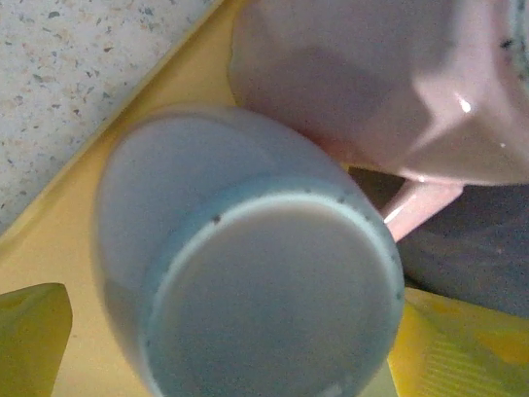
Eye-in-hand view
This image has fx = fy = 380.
Treated as a south-up map, would the pink mug at (x=373, y=51) lie to the north of the pale blue-grey mug at (x=246, y=273)? No.
If this photo were printed on thin paper and viewed from the back against a light, which side would the yellow tray at (x=52, y=243) be on, left or right? Right.
Slicing the image top to bottom at a point between the pink mug at (x=373, y=51) and the pale blue-grey mug at (x=246, y=273), would the pale blue-grey mug at (x=246, y=273) be in the right or left half? Left.
To line the pink mug at (x=373, y=51) up vertically with the pale blue-grey mug at (x=246, y=273) in the picture, must the pink mug at (x=373, y=51) slide to the right? No.
